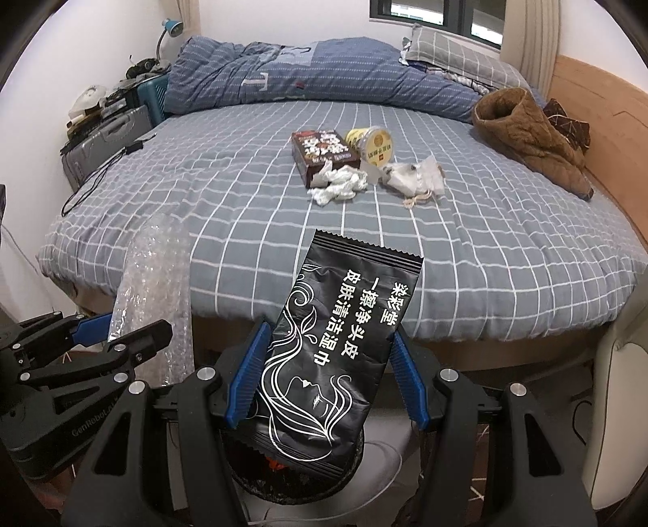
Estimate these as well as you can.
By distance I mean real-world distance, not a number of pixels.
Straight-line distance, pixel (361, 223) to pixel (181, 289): 23.2 centimetres.
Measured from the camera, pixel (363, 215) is 33.4 centimetres away.
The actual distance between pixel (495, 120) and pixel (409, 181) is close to 56.0 centimetres.
